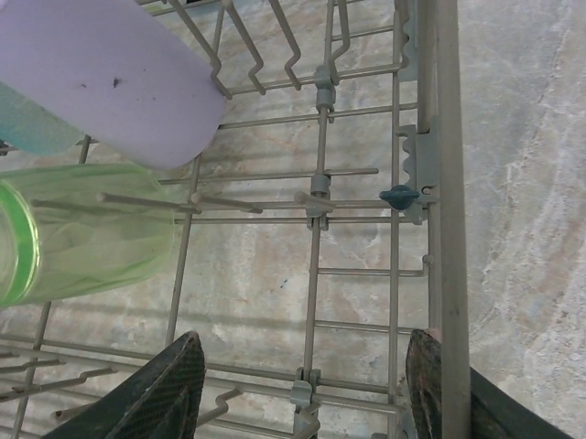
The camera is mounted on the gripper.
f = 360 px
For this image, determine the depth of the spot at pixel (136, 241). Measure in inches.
around 8.3 in
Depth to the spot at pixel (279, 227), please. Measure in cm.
around 25.4 cm
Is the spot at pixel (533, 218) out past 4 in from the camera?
yes
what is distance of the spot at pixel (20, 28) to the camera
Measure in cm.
around 13.2 cm
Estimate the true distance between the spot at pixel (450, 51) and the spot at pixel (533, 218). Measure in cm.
around 17.4 cm
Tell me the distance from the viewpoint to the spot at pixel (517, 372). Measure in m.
around 0.188 m
